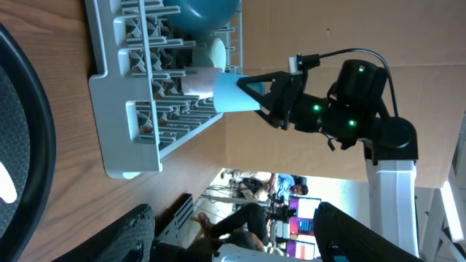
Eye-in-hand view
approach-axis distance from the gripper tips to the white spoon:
4.9 inches.
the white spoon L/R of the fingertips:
Left.
